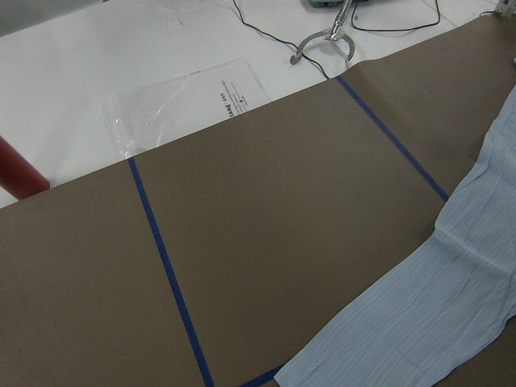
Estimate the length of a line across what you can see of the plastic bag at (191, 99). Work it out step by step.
Physical size: about 33.2 cm
Edge pixels: (109, 131), (256, 75)
Size in the image = sqrt((256 - 109)^2 + (131 - 75)^2) = 157 px
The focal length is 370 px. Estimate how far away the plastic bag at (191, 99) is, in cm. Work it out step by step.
Depth = focal length * physical size / size in the image = 370 * 33.2 / 157 = 78.2 cm
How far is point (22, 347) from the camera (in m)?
0.477
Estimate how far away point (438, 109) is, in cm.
61.9
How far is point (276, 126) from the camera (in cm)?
62.2
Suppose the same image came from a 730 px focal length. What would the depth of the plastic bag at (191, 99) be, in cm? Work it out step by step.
Depth = focal length * physical size / size in the image = 730 * 33.2 / 157 = 154.4 cm
